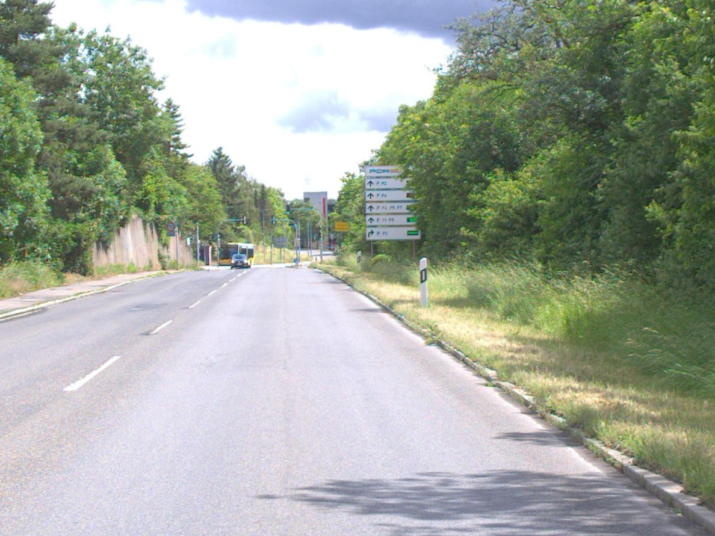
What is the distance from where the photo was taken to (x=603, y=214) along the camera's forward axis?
1734 inches

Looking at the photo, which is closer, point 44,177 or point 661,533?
point 661,533

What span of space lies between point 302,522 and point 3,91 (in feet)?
181

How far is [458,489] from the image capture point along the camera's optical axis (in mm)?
12927

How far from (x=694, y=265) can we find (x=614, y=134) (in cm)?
1357

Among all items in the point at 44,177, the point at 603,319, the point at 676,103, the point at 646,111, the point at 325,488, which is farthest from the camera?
the point at 44,177

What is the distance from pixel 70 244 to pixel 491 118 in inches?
702

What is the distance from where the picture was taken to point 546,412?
59.6 feet

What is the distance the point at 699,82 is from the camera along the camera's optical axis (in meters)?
35.0

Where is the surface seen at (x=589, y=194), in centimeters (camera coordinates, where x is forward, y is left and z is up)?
(4459, -499, 158)

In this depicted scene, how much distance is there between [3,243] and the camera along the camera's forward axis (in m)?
66.2

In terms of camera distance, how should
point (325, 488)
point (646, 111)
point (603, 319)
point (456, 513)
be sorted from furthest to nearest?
point (646, 111)
point (603, 319)
point (325, 488)
point (456, 513)

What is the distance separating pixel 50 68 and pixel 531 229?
25.2 m

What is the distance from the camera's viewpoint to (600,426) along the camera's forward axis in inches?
621

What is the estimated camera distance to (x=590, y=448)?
15.3 metres

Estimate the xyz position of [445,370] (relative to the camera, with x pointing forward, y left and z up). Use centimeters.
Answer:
(2420, -103, -119)

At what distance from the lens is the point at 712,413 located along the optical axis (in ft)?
56.1

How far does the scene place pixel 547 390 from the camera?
19.6 metres

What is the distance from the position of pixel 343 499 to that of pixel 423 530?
4.20 ft

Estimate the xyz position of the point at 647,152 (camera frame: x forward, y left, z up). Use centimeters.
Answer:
(3976, -557, 221)

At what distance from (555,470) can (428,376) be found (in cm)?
957

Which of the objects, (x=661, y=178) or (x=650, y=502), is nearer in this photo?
(x=650, y=502)

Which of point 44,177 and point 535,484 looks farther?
point 44,177
